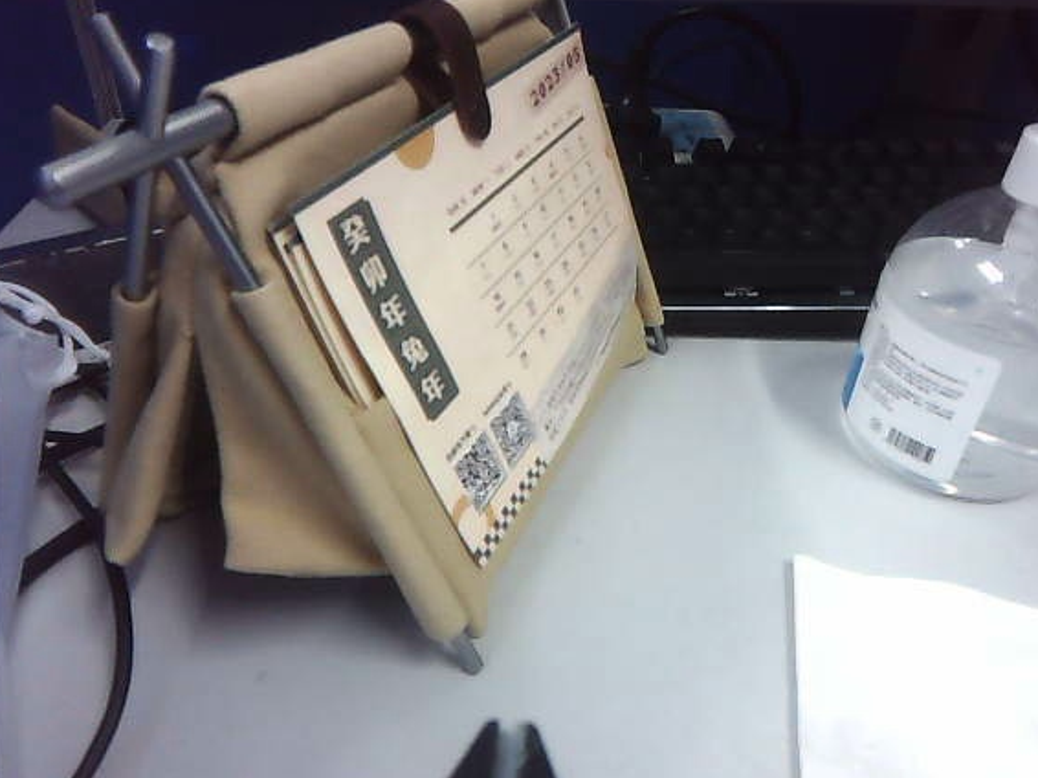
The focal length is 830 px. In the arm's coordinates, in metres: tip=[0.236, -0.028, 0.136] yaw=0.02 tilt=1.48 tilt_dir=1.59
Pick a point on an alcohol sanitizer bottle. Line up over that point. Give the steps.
Alcohol sanitizer bottle: at (1002, 314)
Going straight down, the gripper lands: below the picture
Error right in the picture ≈ 0.149 m
Error up in the picture ≈ 0.195 m
Picture right, in the arm's axes = (cos(yaw), sin(yaw)) = (cos(0.02), sin(0.02)) = (1.000, 0.020)
Picture up, in the arm's axes = (-sin(yaw), cos(yaw)) = (-0.020, 1.000)
Move = error right × picture right + error up × picture up = 0.149 × (1.000, 0.020) + 0.195 × (-0.020, 1.000) = (0.145, 0.198) m
New position = tip + move = (0.236, -0.028) + (0.145, 0.198) = (0.381, 0.170) m
Length of the move = √(0.145² + 0.198²) = 0.245 m
Already lined up (within 0.02 m)? 0.245 ≥ 0.02, so no
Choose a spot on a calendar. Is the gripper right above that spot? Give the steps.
Calendar: at (472, 265)
Going straight down, the gripper lands: below the picture
Error right in the picture ≈ -0.027 m
Error up in the picture ≈ 0.176 m
Picture right, in the arm's axes = (cos(yaw), sin(yaw)) = (cos(0.02), sin(0.02)) = (1.000, 0.020)
Picture up, in the arm's axes = (-sin(yaw), cos(yaw)) = (-0.020, 1.000)
Move = error right × picture right + error up × picture up = -0.027 × (1.000, 0.020) + 0.176 × (-0.020, 1.000) = (-0.031, 0.175) m
New position = tip + move = (0.236, -0.028) + (-0.031, 0.175) = (0.205, 0.147) m
Length of the move = √((-0.031)² + 0.175²) = 0.178 m
Lined up (within 0.02 m)? 0.178 ≥ 0.02, so no
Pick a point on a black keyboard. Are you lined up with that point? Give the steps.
Black keyboard: at (769, 237)
Going straight down, the gripper lands: below the picture
Error right in the picture ≈ 0.094 m
Error up in the picture ≈ 0.318 m
Picture right, in the arm's axes = (cos(yaw), sin(yaw)) = (cos(0.02), sin(0.02)) = (1.000, 0.020)
Picture up, in the arm's axes = (-sin(yaw), cos(yaw)) = (-0.020, 1.000)
Move = error right × picture right + error up × picture up = 0.094 × (1.000, 0.020) + 0.318 × (-0.020, 1.000) = (0.088, 0.320) m
New position = tip + move = (0.236, -0.028) + (0.088, 0.320) = (0.324, 0.292) m
Length of the move = √(0.088² + 0.320²) = 0.332 m
Lined up (within 0.02 m)? 0.332 ≥ 0.02, so no
